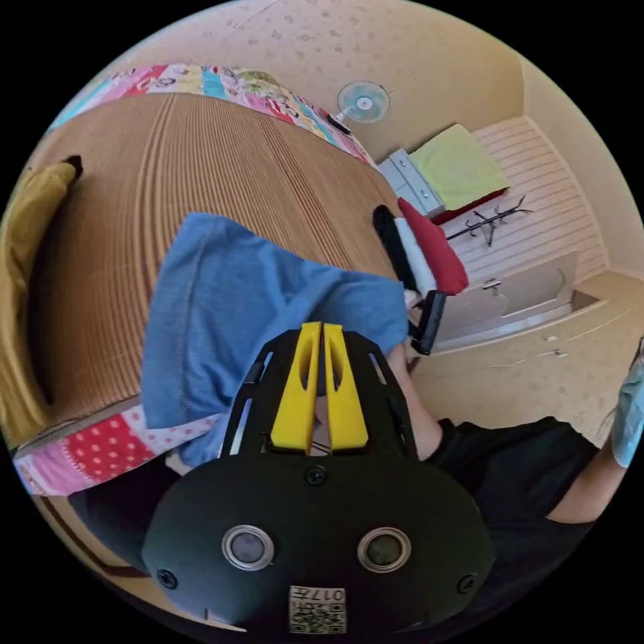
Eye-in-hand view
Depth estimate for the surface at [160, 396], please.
Roughly 5.9 inches from the viewpoint.

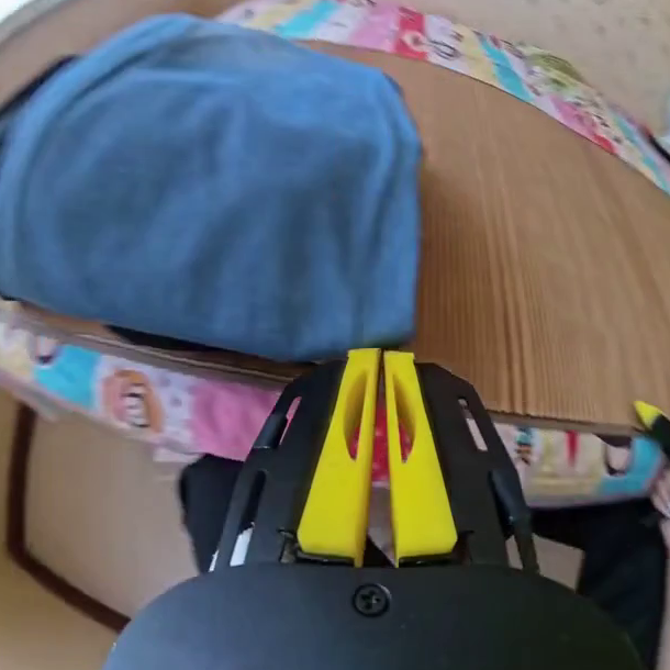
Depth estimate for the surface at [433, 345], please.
Roughly 15.0 inches from the viewpoint.

